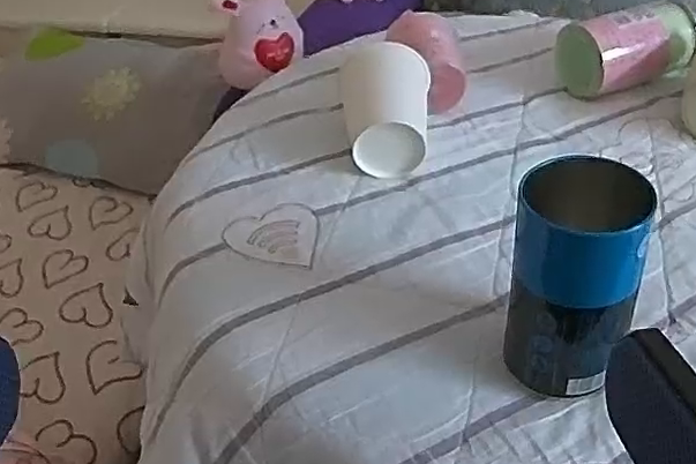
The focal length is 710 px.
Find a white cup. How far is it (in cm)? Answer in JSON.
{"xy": [383, 76], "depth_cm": 52.0}
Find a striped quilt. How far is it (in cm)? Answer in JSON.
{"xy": [345, 457], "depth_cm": 32.7}
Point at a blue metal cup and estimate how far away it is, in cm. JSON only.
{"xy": [569, 311], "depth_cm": 30.1}
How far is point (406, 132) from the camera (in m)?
0.49
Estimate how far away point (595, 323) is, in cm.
30.2
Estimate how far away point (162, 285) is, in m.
0.47
